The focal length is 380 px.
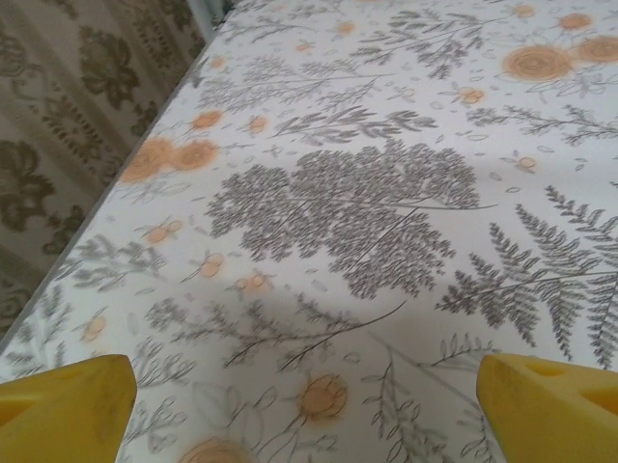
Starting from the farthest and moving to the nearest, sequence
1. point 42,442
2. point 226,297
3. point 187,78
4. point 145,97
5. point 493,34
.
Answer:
1. point 145,97
2. point 187,78
3. point 493,34
4. point 226,297
5. point 42,442

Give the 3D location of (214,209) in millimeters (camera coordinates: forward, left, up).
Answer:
(233, 60, 14)

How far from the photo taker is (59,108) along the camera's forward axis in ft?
0.971

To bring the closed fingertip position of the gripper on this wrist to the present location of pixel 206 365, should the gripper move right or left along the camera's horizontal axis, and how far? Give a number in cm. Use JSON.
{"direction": "left", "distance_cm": 5.2}

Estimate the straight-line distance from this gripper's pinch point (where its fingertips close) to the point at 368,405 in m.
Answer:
0.072

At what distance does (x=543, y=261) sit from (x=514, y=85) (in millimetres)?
133

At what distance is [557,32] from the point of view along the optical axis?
264mm

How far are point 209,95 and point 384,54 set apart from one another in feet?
0.477

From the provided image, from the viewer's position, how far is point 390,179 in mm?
218

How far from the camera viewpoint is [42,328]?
20.9cm

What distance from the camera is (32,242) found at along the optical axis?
286 mm

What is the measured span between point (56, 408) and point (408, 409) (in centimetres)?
12.5

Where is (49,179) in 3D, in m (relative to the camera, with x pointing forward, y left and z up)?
(0.294, 0.208, 0.041)

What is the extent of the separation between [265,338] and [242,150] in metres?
0.137

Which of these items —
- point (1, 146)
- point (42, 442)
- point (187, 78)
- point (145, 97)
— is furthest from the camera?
point (145, 97)

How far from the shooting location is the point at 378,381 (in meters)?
0.156

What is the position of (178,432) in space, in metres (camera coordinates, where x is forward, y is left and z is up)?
(0.161, 0.058, -0.087)

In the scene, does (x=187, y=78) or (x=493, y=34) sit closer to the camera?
(x=493, y=34)

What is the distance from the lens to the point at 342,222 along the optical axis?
0.207m

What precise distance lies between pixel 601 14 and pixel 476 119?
138 mm

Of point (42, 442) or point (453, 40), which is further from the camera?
point (453, 40)

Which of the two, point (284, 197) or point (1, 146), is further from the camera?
point (1, 146)

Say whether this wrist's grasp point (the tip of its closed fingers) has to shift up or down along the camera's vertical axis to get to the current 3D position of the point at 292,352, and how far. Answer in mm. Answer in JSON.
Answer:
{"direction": "down", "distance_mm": 21}

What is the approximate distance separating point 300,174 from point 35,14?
0.235m

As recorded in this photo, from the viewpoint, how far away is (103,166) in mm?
343

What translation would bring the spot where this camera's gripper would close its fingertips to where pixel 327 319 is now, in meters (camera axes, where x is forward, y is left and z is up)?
(0.083, -0.005, -0.007)

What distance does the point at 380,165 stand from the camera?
0.226 meters
